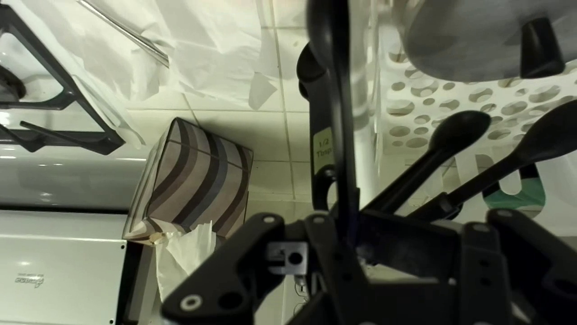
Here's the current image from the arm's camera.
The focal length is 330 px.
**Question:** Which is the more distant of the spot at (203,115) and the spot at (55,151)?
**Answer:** The spot at (55,151)

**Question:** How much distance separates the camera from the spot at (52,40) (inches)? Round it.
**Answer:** ~13 in

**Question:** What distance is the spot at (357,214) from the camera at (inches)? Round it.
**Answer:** ~5 in

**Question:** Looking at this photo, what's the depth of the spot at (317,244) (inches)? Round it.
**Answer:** ~4 in

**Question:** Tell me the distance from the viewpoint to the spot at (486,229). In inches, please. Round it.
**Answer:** ~4 in

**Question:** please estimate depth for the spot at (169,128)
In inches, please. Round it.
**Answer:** ~16 in

